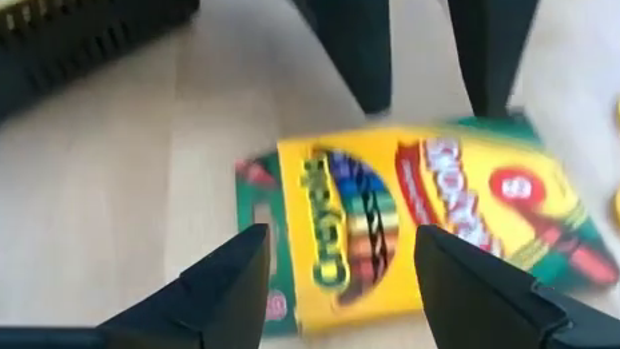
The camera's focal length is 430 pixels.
Question: farther from camera: the surface at (245, 26) than the surface at (108, 280)?
[1] Yes
[2] No
Answer: [1]

Question: Order the surface at (147, 119) and the surface at (362, 2) by distance to the camera: which is closest?
[1] the surface at (362, 2)
[2] the surface at (147, 119)
Answer: [1]

Question: Which lies at the greater depth: the surface at (491, 8) or the surface at (539, 201)?
[1] the surface at (491, 8)
[2] the surface at (539, 201)
Answer: [2]

Question: Determine the distance from the surface at (362, 2) to the surface at (491, 8).
[1] 6.4 centimeters
[2] 12.5 centimeters
Answer: [1]

